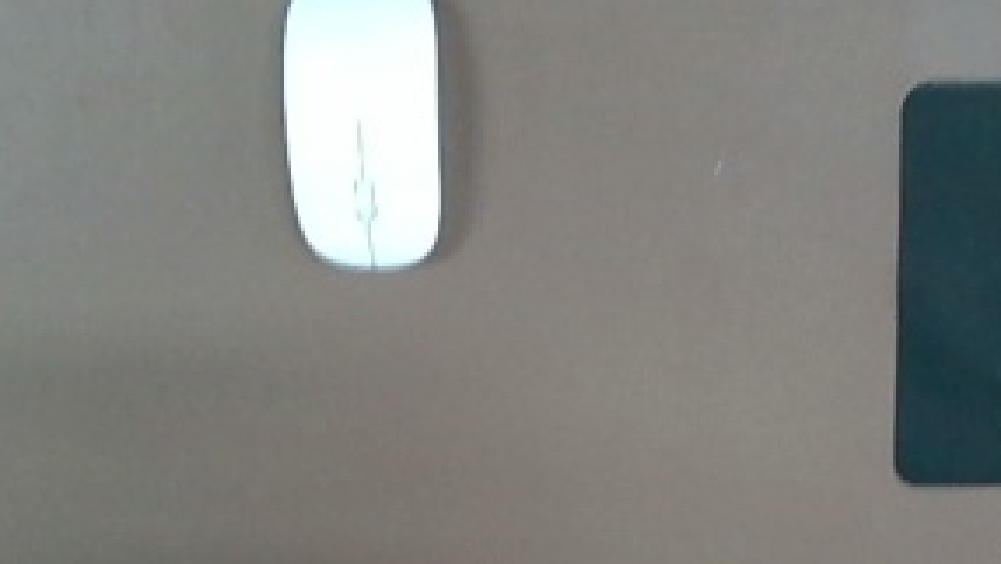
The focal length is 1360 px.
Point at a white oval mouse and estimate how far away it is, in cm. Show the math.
Location: (362, 15)
Edges: (285, 115), (435, 115)
Size in the image = 435 - 285 = 150 px
True size ≈ 5.8 cm
Distance from the camera = focal length · true size / size in the image = 1360 · 5.8 / 150 = 52.6 cm
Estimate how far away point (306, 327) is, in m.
0.55
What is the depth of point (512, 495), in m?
0.57
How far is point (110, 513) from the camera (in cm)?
57.0
